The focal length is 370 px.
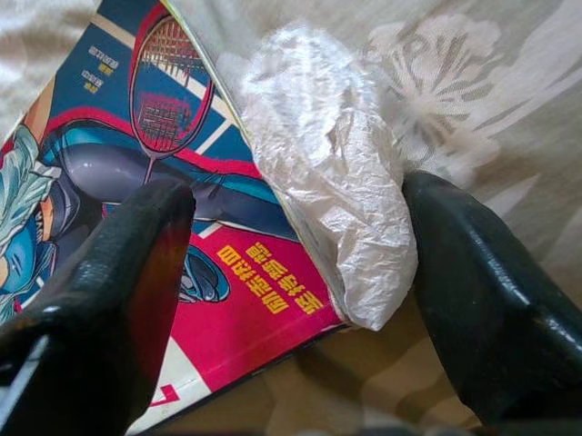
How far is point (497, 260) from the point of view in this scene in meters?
0.06

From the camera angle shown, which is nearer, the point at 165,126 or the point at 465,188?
the point at 465,188

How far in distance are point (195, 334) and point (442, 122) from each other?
0.10 m

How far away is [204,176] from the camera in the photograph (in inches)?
4.84

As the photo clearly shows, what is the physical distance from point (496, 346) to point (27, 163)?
189 mm

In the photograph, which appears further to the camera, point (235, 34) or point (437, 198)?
point (235, 34)

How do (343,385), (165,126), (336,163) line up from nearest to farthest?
(336,163), (343,385), (165,126)

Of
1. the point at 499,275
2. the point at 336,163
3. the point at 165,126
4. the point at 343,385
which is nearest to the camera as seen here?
the point at 499,275

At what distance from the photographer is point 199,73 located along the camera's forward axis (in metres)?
0.12

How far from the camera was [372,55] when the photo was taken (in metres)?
0.10

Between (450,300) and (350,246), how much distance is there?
2.3 centimetres

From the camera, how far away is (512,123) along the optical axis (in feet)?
0.28

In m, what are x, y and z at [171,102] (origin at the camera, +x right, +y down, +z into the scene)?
(-0.042, -0.041, 0.130)

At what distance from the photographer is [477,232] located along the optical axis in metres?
0.07

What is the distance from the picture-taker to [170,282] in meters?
0.08

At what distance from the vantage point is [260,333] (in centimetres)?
10.7

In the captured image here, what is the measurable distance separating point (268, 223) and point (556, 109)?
0.08m

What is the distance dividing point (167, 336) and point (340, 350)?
0.05m

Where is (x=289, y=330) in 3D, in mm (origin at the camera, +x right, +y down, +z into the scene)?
(0, 32, 102)

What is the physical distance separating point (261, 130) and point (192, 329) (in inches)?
2.65

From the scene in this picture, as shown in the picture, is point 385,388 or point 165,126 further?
point 165,126

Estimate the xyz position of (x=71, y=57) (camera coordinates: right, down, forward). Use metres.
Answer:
(-0.092, -0.067, 0.153)

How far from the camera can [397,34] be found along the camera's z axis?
0.323 ft
